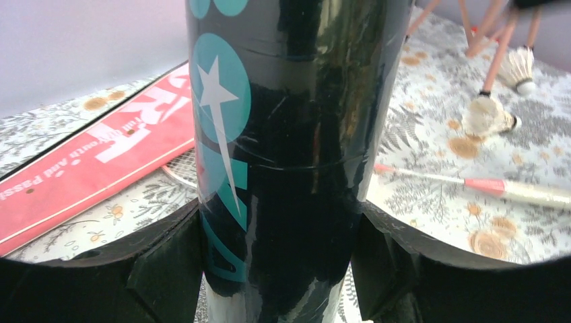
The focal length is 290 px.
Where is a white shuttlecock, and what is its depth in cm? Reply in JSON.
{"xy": [516, 66], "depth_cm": 55.0}
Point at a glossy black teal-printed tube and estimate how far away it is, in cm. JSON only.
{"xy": [294, 58], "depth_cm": 7.2}
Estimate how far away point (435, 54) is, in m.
0.653
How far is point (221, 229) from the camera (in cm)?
10.1
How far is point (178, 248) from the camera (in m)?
0.101
